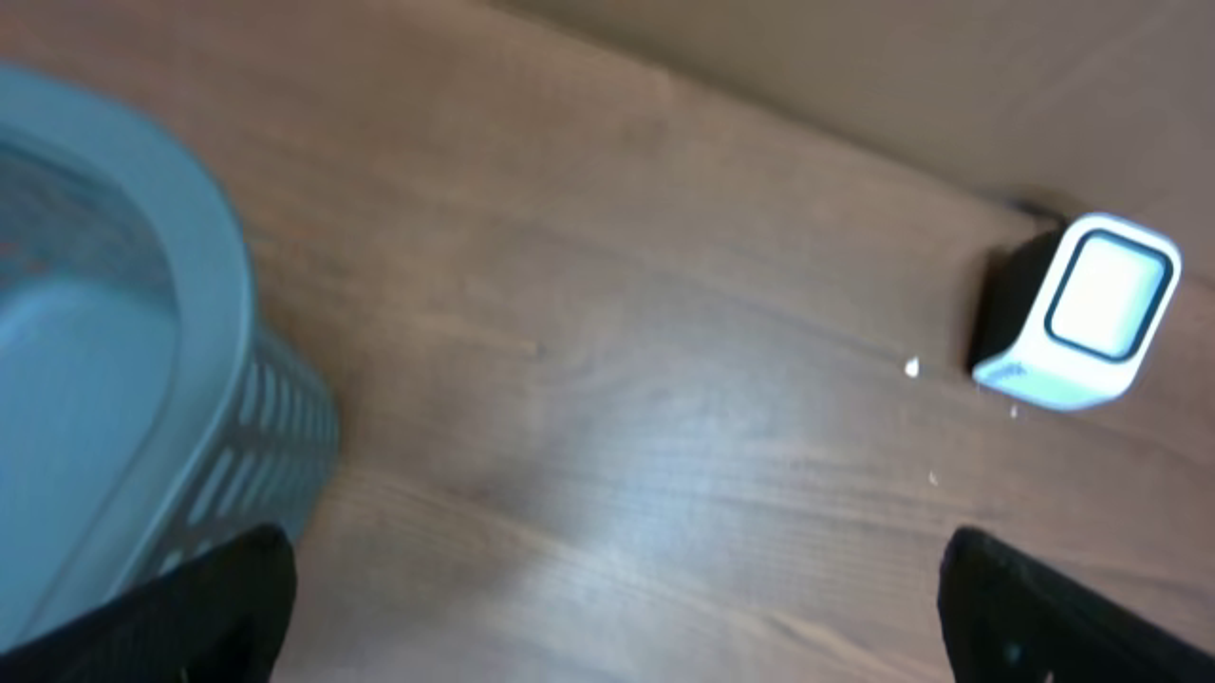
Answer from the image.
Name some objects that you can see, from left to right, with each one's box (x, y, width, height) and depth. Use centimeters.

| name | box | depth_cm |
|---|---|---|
| blue plastic basket | [0, 66, 338, 583] | 38.1 |
| white and black cube | [972, 212, 209, 198] | 42.8 |

